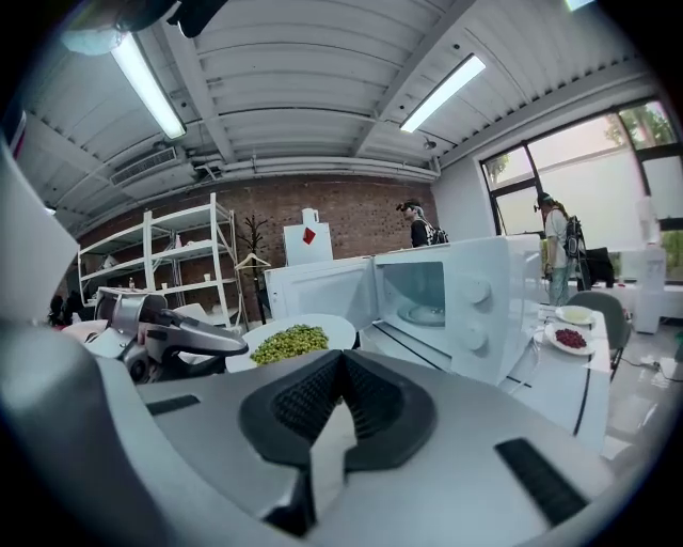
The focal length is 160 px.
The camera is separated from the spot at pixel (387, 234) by 2.55 m.
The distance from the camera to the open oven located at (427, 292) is 0.61 m.
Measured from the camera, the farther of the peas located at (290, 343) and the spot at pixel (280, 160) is the spot at pixel (280, 160).
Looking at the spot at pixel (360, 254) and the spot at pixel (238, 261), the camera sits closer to the spot at pixel (238, 261).
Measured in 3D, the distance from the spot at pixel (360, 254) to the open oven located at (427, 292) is 1.85 m.
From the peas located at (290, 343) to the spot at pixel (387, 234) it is 2.62 m.
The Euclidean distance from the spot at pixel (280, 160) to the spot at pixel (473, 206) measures 3.04 m.
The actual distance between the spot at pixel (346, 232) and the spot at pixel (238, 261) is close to 1.59 m.
